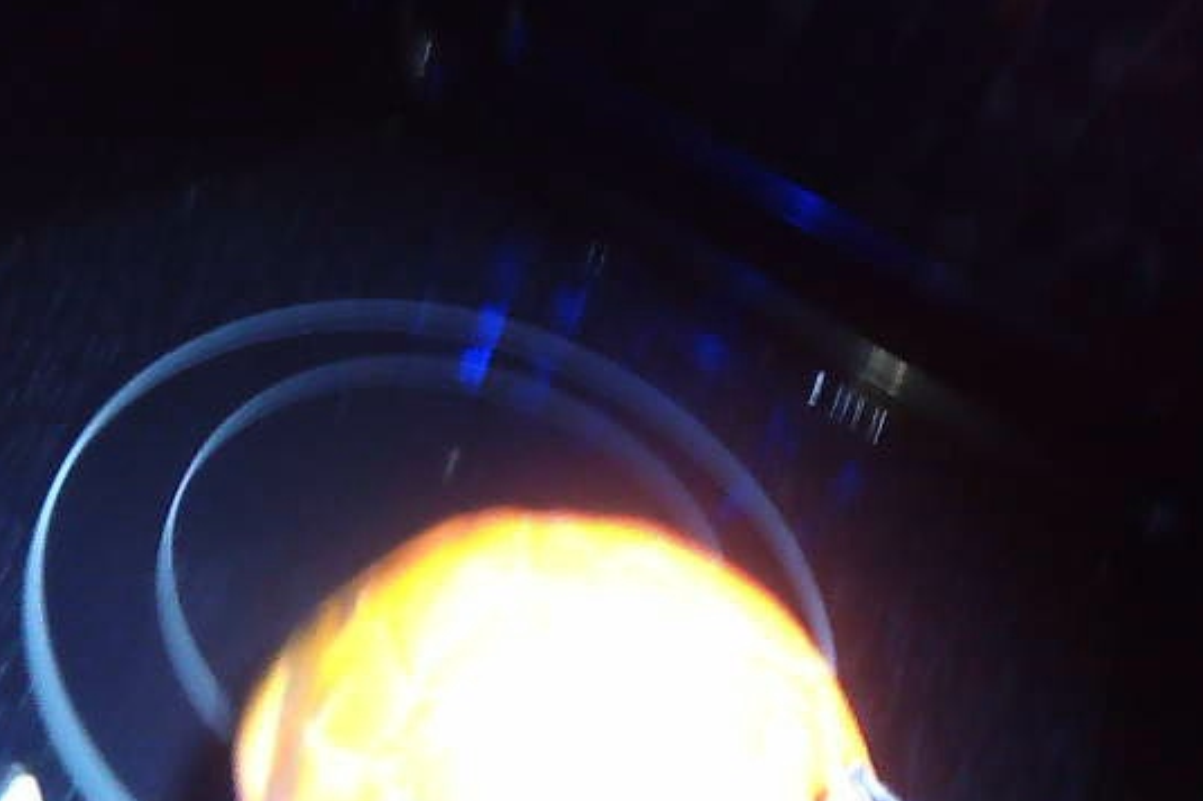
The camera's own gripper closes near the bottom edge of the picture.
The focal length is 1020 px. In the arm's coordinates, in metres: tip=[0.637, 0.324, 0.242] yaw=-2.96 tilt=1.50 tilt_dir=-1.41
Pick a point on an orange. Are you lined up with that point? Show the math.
Orange: pixel (548, 737)
Where the gripper would land if it went straight down: (426, 792)
Gap right in the image ≈ 0.010 m
Gap up in the image ≈ 0.005 m
Image right, in the arm's axes = (cos(yaw), sin(yaw)) = (cos(-2.96), sin(-2.96)) = (-0.984, -0.181)
Image up, in the arm's axes = (-sin(yaw), cos(yaw)) = (0.181, -0.984)
Move = gap right * image right + gap up * image up = 0.010 * (-0.984, -0.181) + 0.005 * (0.181, -0.984) = (-0.009, -0.007) m
Goal = tip + move = (0.637, 0.324) + (-0.009, -0.007) = (0.628, 0.317) m
Length of the move = sqrt((-0.009)^2 + (-0.007)^2) = 0.011 m
Lined up (within 0.02 m)? 0.011 < 0.02, so yes
